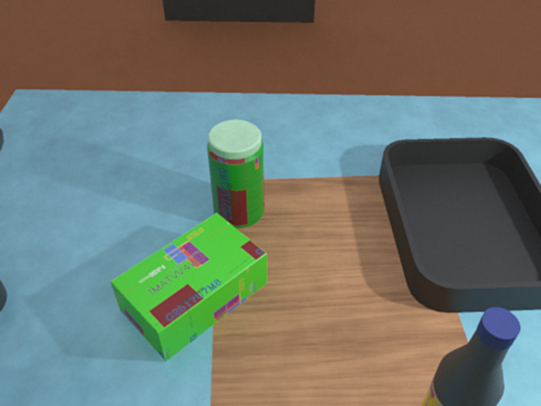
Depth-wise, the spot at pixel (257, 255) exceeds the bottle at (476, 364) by 23.8 cm.
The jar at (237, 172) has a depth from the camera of 73.2 cm.
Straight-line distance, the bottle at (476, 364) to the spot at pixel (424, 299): 25.4 cm.
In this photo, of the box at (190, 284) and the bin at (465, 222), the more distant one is the bin.
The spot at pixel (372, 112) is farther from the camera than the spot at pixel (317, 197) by 16.8 cm.
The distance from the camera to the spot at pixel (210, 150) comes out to 73.7 cm.
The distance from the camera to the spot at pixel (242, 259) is 69.2 cm.
